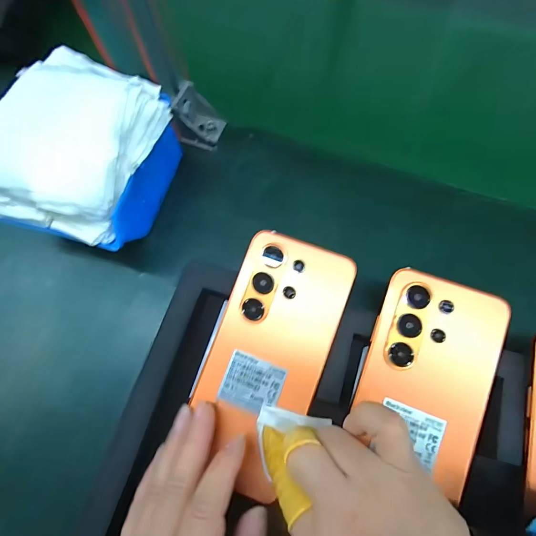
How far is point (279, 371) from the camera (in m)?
0.224
